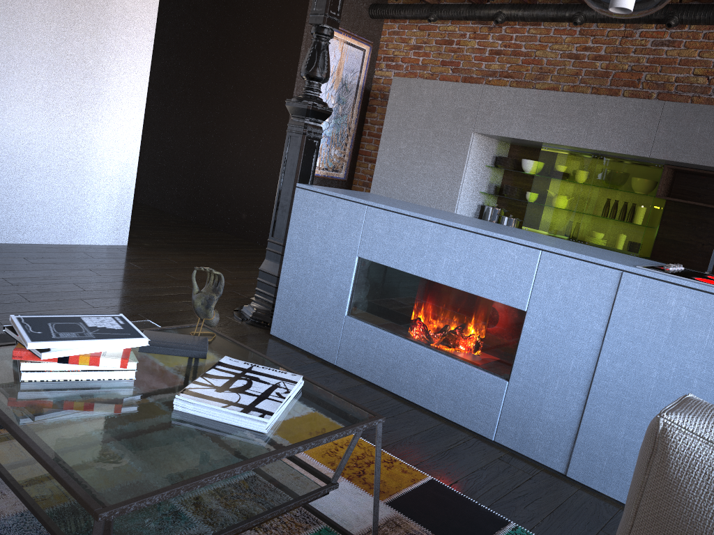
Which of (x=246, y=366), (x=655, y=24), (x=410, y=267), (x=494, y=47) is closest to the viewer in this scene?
(x=246, y=366)

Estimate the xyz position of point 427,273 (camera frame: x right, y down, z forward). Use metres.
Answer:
(0.31, 0.01, 2.71)

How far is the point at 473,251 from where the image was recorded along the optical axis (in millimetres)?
2571

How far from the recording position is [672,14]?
4540mm

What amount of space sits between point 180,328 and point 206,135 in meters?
5.14

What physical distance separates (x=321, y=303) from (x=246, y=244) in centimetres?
313

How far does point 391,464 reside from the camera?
217 centimetres

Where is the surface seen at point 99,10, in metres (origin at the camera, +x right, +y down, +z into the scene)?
(-1.79, -1.82, 4.29)

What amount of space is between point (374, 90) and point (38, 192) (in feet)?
11.9

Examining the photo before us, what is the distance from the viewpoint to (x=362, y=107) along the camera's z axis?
21.8 ft

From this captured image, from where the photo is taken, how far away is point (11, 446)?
1.49 m

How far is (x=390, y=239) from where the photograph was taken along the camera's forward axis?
9.30ft

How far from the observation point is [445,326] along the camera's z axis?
8.80 ft

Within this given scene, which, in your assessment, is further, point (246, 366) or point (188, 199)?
point (188, 199)

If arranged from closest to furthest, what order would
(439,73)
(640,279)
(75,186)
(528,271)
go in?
(640,279)
(528,271)
(75,186)
(439,73)

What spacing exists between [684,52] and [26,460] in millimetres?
5132

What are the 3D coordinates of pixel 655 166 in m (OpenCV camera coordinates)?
(2.20, -0.78, 4.56)

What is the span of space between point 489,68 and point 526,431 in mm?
4234

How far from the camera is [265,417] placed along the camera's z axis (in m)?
1.35

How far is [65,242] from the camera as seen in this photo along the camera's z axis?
4.54 metres

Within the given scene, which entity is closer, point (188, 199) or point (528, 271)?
point (528, 271)

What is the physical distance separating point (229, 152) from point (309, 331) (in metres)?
3.78

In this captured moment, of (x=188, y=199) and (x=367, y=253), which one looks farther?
(x=188, y=199)
